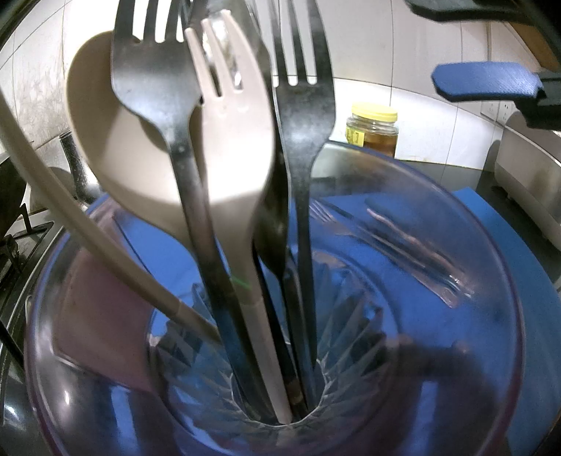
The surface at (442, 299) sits 6.1 inches from the camera.
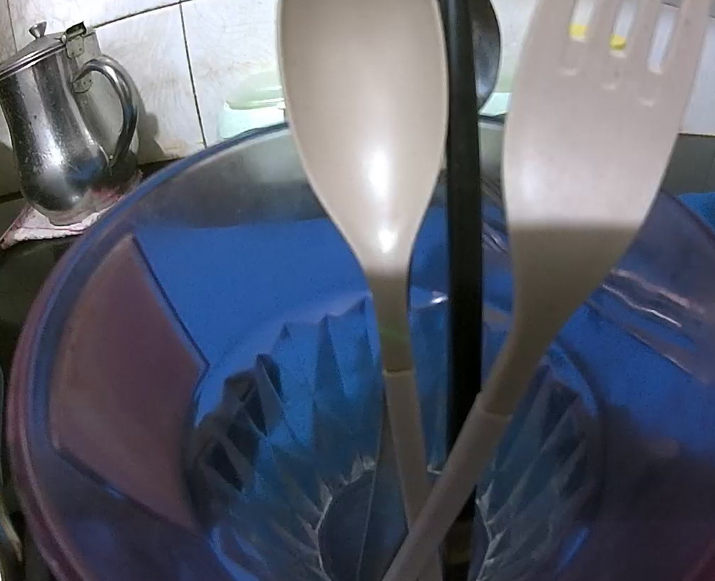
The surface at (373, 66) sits 2.6 inches from the camera.
